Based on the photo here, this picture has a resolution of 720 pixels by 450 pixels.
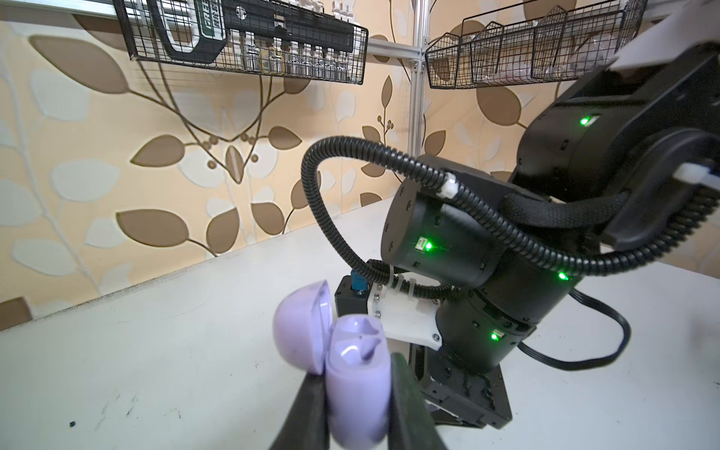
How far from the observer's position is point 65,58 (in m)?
0.365

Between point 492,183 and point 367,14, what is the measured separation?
728 mm

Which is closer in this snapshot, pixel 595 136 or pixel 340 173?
pixel 595 136

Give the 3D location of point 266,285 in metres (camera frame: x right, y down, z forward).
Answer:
(-0.168, 0.103, 0.452)

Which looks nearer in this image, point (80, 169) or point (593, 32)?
point (80, 169)

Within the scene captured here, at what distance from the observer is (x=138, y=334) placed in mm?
360

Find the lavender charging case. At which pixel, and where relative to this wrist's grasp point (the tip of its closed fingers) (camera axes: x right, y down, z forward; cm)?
(356,393), offset (0.0, -0.8, -2.5)

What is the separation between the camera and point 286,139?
1.999 feet

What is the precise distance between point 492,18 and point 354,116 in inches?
16.36

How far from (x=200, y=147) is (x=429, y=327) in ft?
1.736

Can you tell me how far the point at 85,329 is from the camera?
37.2 centimetres

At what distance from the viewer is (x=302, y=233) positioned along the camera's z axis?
63.9 centimetres

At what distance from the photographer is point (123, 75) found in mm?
406

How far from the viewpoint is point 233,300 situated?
1.374 feet

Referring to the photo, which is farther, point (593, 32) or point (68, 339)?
point (593, 32)

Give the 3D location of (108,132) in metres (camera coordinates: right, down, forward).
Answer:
(-0.414, -0.142, 0.413)

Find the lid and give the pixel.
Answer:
(300, 331)

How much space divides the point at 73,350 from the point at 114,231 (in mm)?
192

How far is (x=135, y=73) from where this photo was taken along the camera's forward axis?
0.414 m
